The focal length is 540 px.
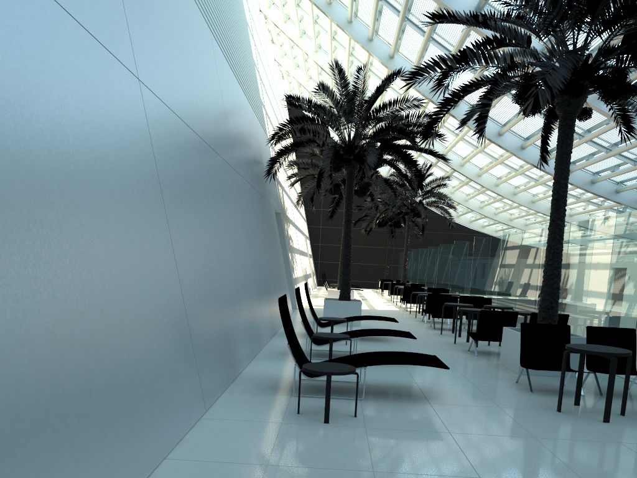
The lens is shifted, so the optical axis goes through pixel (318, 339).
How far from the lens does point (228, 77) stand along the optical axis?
1120cm

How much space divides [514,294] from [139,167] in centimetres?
1138

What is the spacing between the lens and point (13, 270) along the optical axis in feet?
8.69

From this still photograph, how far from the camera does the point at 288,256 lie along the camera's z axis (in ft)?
60.8

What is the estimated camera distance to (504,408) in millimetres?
6346

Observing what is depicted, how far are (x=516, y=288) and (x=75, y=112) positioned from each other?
12.3m

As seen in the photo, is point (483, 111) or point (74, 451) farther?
point (483, 111)

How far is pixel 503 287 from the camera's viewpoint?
14.0 metres

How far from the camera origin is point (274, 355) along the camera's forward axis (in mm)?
9200

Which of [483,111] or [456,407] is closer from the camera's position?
[456,407]

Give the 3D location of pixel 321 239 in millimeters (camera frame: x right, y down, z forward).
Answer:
(245, -7199, 38806)

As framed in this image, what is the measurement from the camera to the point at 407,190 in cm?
2046

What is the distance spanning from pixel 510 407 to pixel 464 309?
5.37 meters

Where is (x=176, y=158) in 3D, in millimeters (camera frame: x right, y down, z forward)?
(-1581, -2028, 6059)

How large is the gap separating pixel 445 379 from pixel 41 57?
6.22 m

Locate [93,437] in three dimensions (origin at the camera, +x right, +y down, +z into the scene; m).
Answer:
(-1.31, 0.57, 3.17)

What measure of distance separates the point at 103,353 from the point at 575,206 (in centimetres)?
2651

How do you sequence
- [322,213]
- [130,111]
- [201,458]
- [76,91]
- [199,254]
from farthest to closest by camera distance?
[322,213], [199,254], [130,111], [201,458], [76,91]

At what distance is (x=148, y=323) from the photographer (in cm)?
434

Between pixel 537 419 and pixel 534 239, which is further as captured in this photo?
pixel 534 239

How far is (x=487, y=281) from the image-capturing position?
16740 mm

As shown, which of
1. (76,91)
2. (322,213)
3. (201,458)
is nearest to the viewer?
(76,91)

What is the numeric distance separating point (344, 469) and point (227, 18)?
12.1 m
